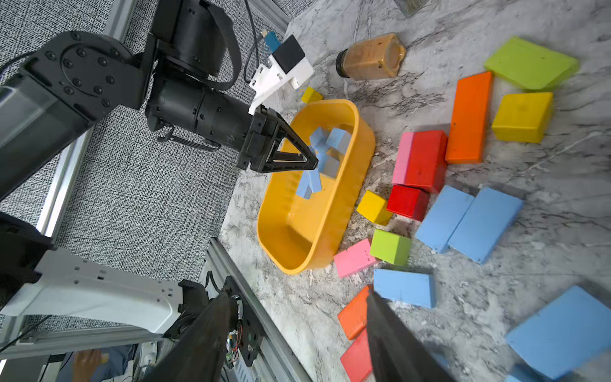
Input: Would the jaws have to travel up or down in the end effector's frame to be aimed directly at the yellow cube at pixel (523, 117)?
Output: Up.
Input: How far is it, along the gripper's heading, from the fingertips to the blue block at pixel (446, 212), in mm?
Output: 123 mm.
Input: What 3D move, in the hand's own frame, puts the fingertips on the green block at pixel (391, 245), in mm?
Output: Right by 103 mm, down by 75 mm and forward by 123 mm.
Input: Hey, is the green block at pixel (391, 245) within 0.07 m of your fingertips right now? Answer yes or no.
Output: No.
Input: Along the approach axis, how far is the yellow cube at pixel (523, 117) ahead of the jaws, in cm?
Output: 12.5 cm.
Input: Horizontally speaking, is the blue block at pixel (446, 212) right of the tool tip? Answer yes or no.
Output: Yes.
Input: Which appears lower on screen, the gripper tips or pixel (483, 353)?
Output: Pixel (483, 353).
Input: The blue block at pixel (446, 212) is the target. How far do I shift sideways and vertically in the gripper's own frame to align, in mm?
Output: Right by 152 mm and down by 34 mm.
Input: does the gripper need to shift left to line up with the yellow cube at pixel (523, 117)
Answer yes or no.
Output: No.
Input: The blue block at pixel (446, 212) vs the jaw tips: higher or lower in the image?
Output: Higher.
